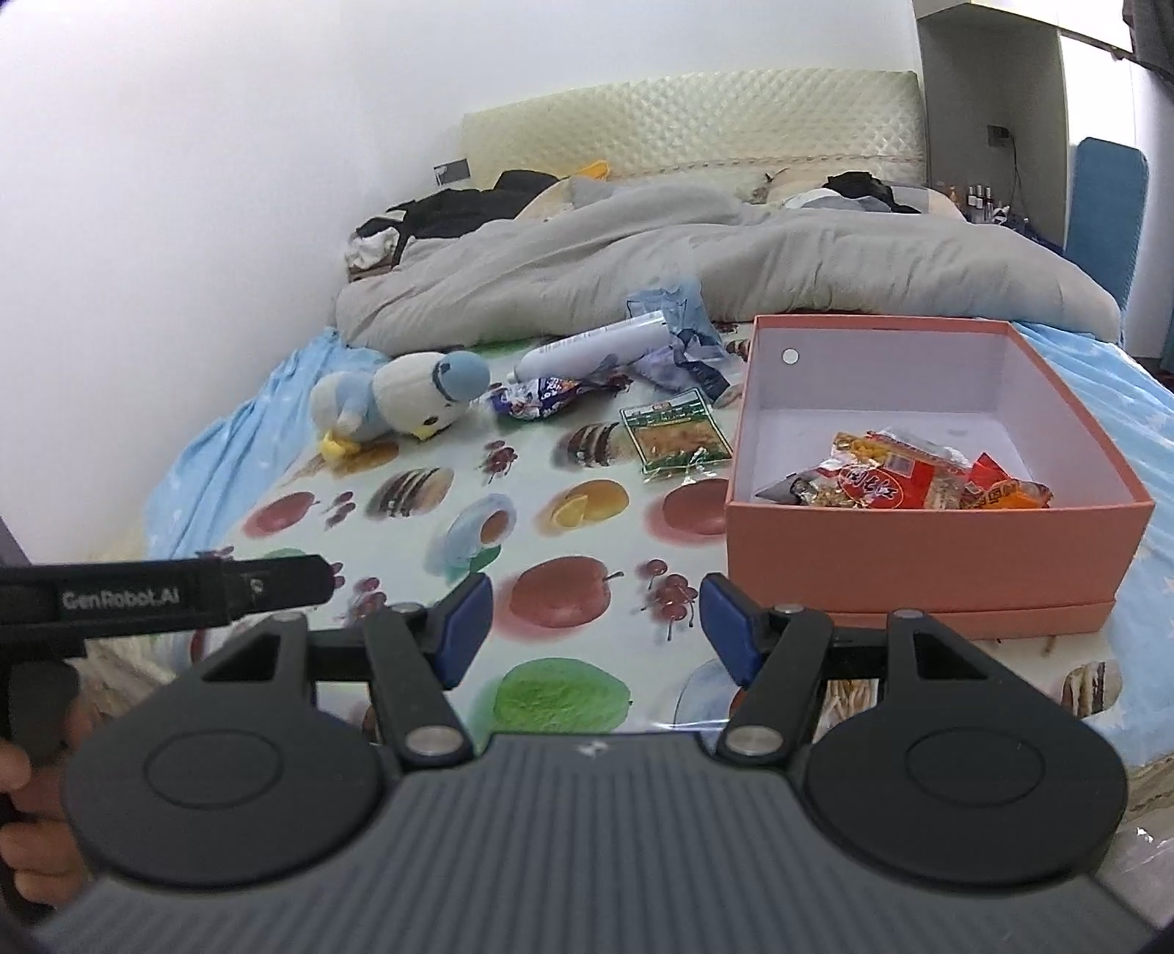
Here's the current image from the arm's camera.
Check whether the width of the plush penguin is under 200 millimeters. Yes
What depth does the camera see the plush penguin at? Roughly 650 millimeters
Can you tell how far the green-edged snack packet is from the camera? Roughly 606 millimeters
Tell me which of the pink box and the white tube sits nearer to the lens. The pink box
